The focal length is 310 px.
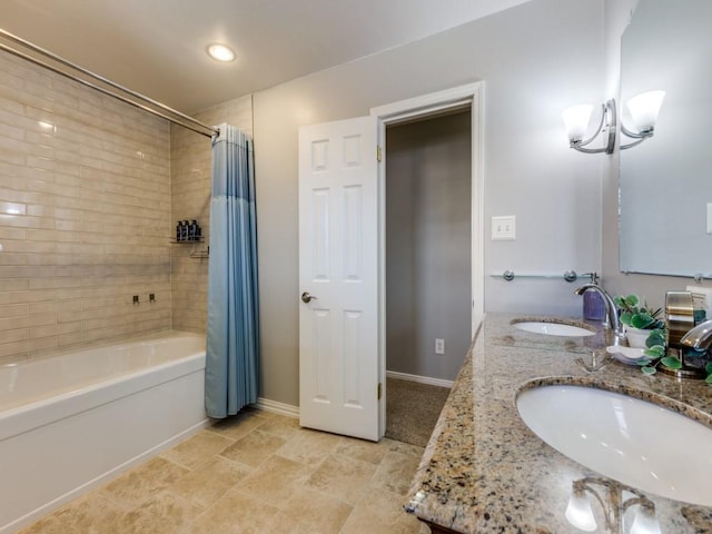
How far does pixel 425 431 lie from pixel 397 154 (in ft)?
7.59

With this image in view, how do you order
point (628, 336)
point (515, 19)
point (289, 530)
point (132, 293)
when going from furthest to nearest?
point (132, 293) → point (515, 19) → point (289, 530) → point (628, 336)

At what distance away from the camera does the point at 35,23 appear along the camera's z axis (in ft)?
5.49

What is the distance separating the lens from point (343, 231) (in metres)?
2.01

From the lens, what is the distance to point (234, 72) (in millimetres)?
2131

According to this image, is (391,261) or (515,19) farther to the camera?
(391,261)

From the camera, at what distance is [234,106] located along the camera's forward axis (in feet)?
8.13

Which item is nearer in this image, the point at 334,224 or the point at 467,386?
the point at 467,386

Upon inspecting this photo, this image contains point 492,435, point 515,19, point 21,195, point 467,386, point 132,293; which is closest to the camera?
point 492,435

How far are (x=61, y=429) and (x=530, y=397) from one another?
6.53 ft

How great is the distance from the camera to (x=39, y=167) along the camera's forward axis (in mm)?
2020

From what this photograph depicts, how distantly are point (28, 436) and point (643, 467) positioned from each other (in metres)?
2.15

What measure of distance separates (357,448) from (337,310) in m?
0.85

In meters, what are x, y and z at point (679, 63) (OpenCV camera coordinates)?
(0.93, -0.58, 0.88)

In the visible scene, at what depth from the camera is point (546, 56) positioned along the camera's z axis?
1.52m

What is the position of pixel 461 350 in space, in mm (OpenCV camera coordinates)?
(915, 731, 2678)

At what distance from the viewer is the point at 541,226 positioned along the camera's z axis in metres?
1.56

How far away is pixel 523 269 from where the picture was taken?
5.24ft

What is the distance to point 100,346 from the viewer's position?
229cm

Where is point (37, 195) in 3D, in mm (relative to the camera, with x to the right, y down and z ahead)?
(-2083, -469, 2010)

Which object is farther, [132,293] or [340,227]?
[132,293]

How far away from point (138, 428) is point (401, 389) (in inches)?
74.2

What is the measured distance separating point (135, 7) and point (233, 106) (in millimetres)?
927
